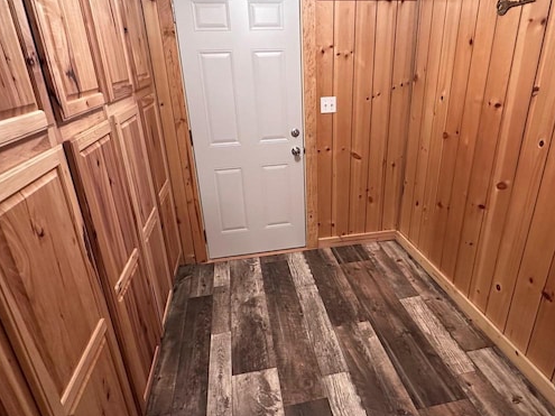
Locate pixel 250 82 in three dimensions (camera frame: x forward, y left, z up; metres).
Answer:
(2.31, 0.18, 0.88)

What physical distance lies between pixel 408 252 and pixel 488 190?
1082 millimetres

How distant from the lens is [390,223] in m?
2.92

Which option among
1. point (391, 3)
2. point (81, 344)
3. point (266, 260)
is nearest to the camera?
point (81, 344)

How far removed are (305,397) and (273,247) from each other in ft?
4.37

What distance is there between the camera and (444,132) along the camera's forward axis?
2.11m

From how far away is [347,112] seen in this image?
2.47 meters

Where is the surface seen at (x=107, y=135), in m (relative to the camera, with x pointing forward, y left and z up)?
(1.42, 0.69, 0.30)

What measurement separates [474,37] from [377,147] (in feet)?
3.41

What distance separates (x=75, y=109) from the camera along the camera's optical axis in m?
1.13

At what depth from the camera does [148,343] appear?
1813mm

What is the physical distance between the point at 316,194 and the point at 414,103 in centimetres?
103

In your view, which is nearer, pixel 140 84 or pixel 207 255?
pixel 140 84

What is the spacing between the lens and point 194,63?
2220mm

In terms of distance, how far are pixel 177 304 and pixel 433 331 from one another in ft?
5.40

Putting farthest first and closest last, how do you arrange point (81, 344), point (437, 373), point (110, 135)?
point (437, 373)
point (110, 135)
point (81, 344)

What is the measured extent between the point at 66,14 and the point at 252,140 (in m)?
1.46

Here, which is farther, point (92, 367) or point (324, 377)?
point (324, 377)

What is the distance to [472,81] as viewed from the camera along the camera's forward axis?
1.78 m

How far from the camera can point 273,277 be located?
8.41 ft

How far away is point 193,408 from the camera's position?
5.55 feet

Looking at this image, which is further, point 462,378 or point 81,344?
point 462,378

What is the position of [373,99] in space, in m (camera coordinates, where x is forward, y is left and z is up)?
(2.44, -0.74, 0.83)
